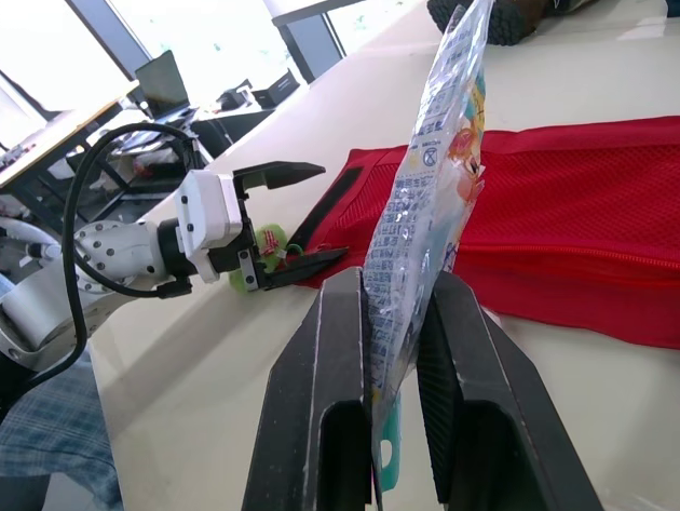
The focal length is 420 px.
Relative to the camera, is pixel (194,494) nearer than pixel (649,296)? Yes or no?

No.

Relative to the camera, is pixel (567,35) nearer than pixel (157,368)? Yes or no?

No.

Relative to the camera, is pixel (40,421) nearer than pixel (497,234)? Yes or no?

No.

depth of pixel (31,293)

11.9 inches.

I want to know how far pixel (31,293) is from pixel (194,494).

7.2 inches.

